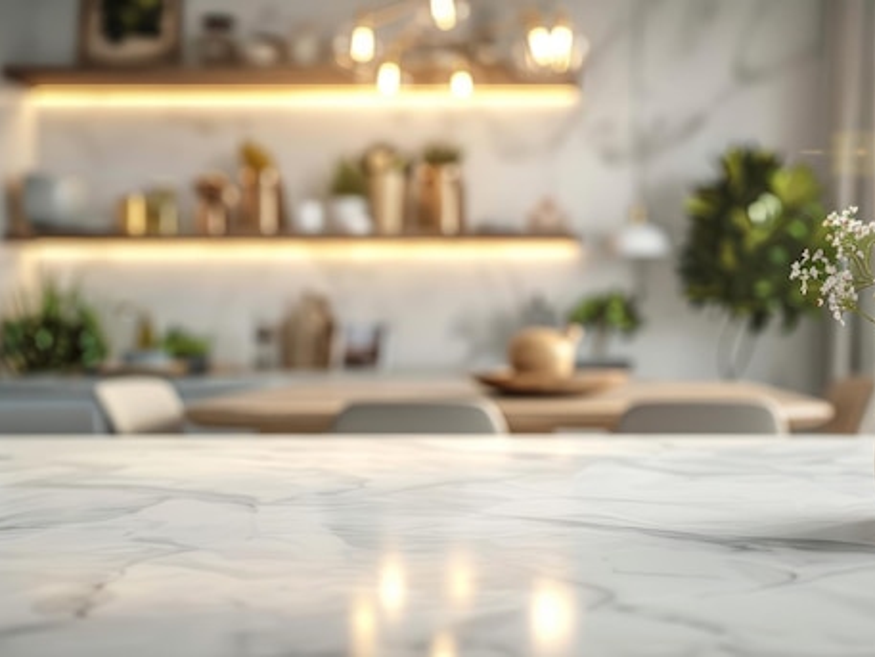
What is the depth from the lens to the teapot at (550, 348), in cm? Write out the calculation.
Opposite edges: (507, 351), (576, 351)
Real size parallel to the image plane ~ 16.7 cm
Size in pixels = 576 - 507 = 69 px
Focal length ~ 1120 px
Distance from the camera = focal length * real size / size in pixels = 1120 * 16.7 / 69 = 271.1 cm
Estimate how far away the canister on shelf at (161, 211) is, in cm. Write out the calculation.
Opposite edges: (161, 187), (161, 235)
Real size parallel to the image plane ~ 20.6 cm
Size in pixels = 235 - 187 = 48 px
Distance from the camera = focal length * real size / size in pixels = 1120 * 20.6 / 48 = 480.7 cm
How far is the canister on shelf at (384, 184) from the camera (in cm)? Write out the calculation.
Opposite edges: (380, 143), (394, 234)
Real size parallel to the image plane ~ 39.7 cm
Size in pixels = sqrt((394 - 380)**2 + (234 - 143)**2) = 92 px
Distance from the camera = focal length * real size / size in pixels = 1120 * 39.7 / 92 = 483.3 cm
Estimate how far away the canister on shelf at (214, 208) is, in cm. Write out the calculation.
Opposite edges: (216, 173), (216, 235)
Real size parallel to the image plane ~ 26.7 cm
Size in pixels = 235 - 173 = 62 px
Distance from the camera = focal length * real size / size in pixels = 1120 * 26.7 / 62 = 482.3 cm
